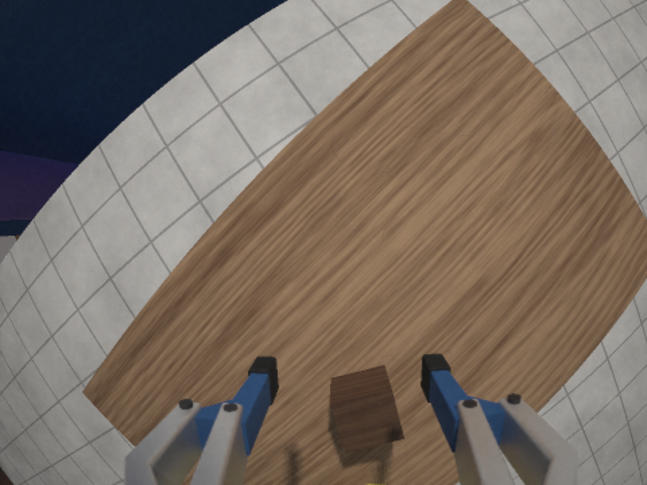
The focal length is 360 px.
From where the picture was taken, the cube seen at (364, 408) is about 21.3 centimetres away.
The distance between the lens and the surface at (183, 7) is 42.3 centimetres.
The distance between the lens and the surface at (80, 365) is 26.7 centimetres.
